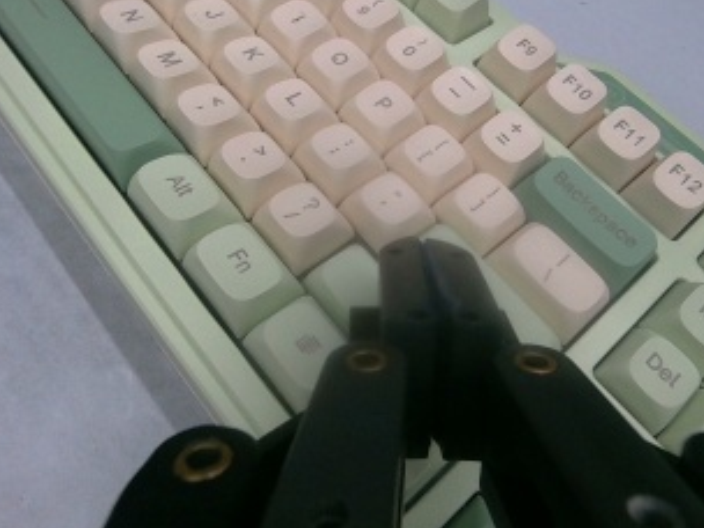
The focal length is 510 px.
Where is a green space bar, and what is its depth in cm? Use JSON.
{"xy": [126, 135], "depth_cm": 11.7}
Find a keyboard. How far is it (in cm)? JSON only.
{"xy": [262, 130], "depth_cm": 13.1}
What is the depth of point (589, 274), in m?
0.117
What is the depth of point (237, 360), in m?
0.104
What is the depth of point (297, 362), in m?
0.099
